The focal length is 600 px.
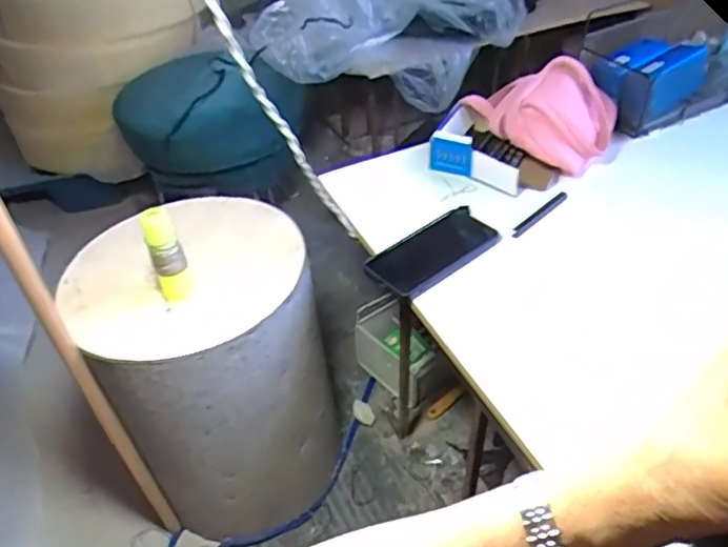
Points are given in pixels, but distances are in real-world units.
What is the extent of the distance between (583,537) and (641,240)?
0.651m

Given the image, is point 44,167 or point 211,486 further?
point 44,167

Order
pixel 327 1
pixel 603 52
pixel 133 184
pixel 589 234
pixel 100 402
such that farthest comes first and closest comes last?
pixel 133 184
pixel 327 1
pixel 603 52
pixel 589 234
pixel 100 402

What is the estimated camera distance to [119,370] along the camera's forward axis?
63.1 cm

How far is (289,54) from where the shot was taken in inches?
42.41

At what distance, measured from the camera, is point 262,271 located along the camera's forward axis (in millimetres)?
972

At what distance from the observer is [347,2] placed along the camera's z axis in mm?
1049

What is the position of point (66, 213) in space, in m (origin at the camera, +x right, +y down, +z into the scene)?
(-0.671, -0.137, 1.364)

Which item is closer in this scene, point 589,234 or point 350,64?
point 589,234

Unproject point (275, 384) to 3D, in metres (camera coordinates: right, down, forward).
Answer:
(-0.107, 0.133, 0.724)

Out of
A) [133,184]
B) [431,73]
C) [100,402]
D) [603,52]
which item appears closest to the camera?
[100,402]

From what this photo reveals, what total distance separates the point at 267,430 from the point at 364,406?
13.16 inches

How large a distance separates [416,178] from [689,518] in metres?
0.844

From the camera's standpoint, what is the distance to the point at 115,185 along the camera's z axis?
128.8cm

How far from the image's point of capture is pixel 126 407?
0.695 m

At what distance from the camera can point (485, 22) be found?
3.606 feet

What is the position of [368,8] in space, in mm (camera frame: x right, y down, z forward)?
(8, -461, 1052)

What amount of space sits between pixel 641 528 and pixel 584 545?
22 mm

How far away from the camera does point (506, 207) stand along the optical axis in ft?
2.543

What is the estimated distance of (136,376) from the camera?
0.641m

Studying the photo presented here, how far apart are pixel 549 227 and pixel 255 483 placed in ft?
1.687

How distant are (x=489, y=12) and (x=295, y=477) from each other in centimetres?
86.2

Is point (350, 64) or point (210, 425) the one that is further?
point (350, 64)
